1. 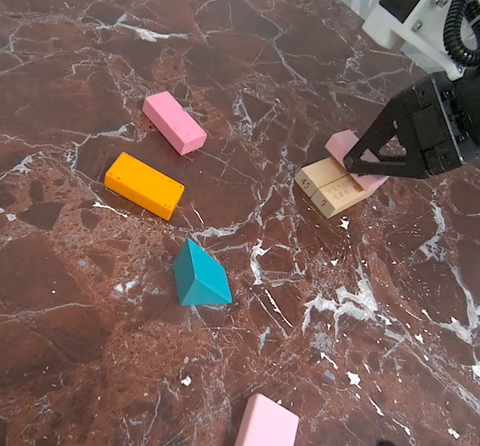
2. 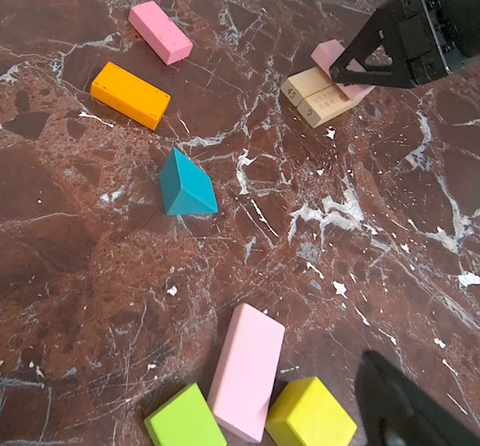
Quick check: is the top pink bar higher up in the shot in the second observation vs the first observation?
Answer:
yes
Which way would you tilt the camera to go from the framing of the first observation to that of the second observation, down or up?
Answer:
down
